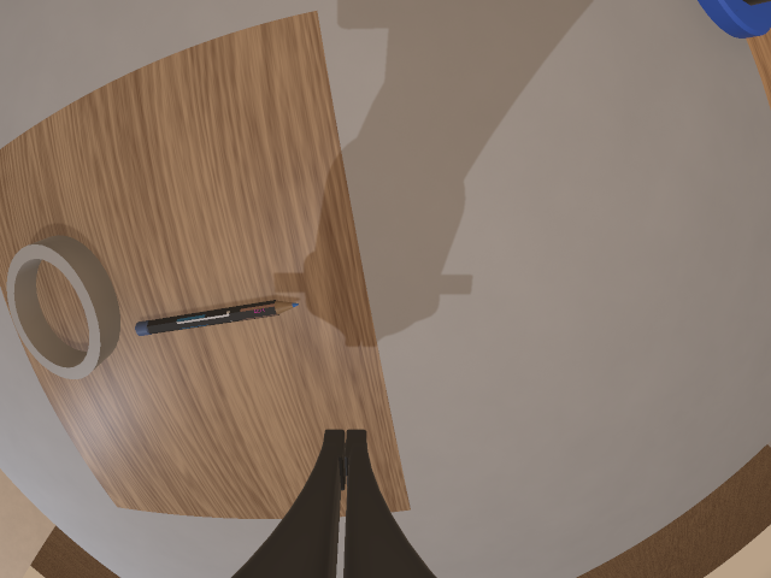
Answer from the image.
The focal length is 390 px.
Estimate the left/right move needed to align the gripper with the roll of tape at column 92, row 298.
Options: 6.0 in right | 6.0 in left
6.0 in left
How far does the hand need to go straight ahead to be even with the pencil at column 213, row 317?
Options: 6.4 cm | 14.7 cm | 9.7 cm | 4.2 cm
6.4 cm
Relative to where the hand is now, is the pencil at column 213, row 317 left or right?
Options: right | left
left
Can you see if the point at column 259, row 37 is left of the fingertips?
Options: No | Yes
Yes
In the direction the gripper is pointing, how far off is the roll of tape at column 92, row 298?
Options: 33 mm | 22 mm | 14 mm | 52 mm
52 mm
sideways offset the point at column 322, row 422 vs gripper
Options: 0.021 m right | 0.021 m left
0.021 m left
